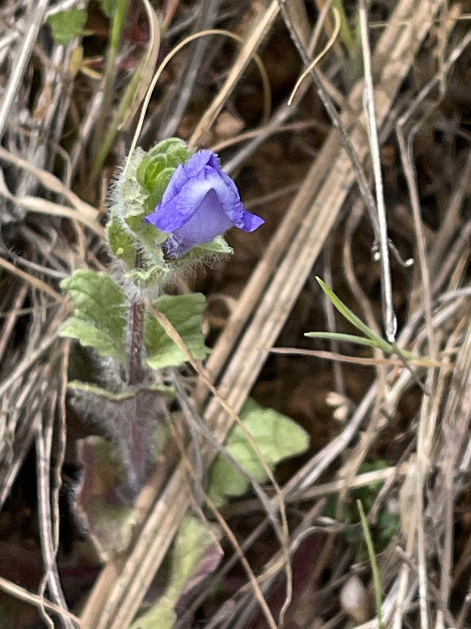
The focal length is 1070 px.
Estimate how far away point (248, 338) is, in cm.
16.8
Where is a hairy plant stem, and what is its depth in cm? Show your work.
Pixel: (136, 338)
Edge pixels: (134, 384), (139, 253)
Apparent size = sqrt((139 - 134)^2 + (384 - 253)^2) = 131 px
True size ≈ 1.8 cm
Depth = focal length * true size / apparent size = 1070 * 1.8 / 131 = 14.7 cm
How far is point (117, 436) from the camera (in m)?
0.160
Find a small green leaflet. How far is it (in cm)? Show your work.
Pixel: (268, 443)
Edge pixels: (208, 495), (288, 417)
Apparent size = sqrt((288 - 208)^2 + (495 - 417)^2) = 112 px
True size ≈ 1.7 cm
Depth = focal length * true size / apparent size = 1070 * 1.7 / 112 = 16.2 cm
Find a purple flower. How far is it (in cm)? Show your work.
Pixel: (199, 206)
Edge pixels: (163, 245), (229, 177)
Apparent size = sqrt((229 - 163)^2 + (245 - 177)^2) = 95 px
True size ≈ 1.1 cm
Depth = focal length * true size / apparent size = 1070 * 1.1 / 95 = 12.4 cm
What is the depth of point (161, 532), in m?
0.158
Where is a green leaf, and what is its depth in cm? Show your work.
Pixel: (98, 501)
Edge pixels: (93, 436), (113, 556)
Apparent size = sqrt((113 - 93)^2 + (556 - 436)^2) = 122 px
True size ≈ 1.8 cm
Depth = focal length * true size / apparent size = 1070 * 1.8 / 122 = 15.8 cm
